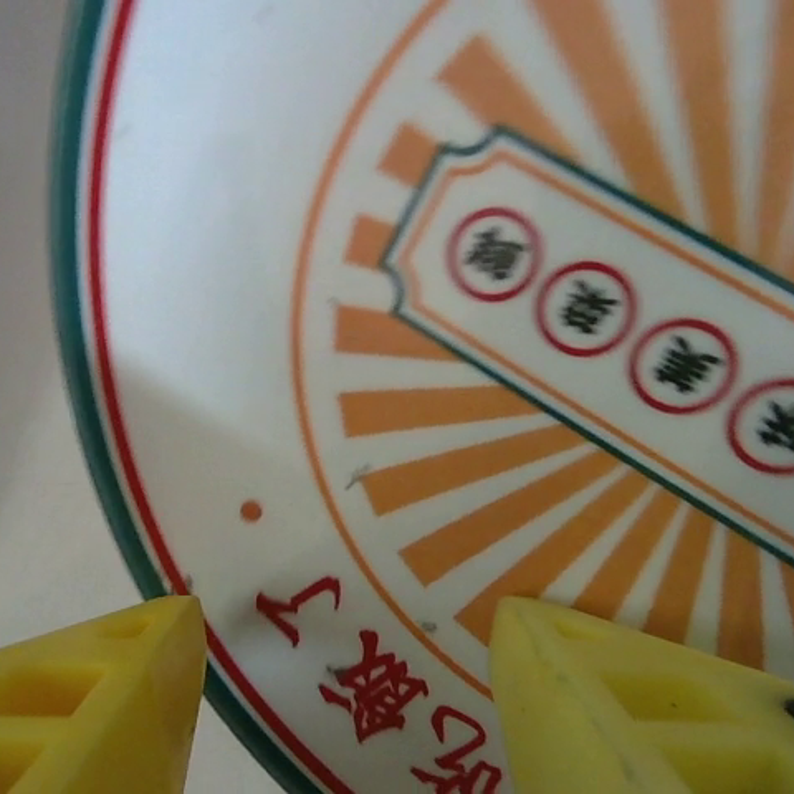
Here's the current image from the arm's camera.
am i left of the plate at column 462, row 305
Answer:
yes
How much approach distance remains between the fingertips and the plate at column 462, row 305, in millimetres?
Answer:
7 millimetres
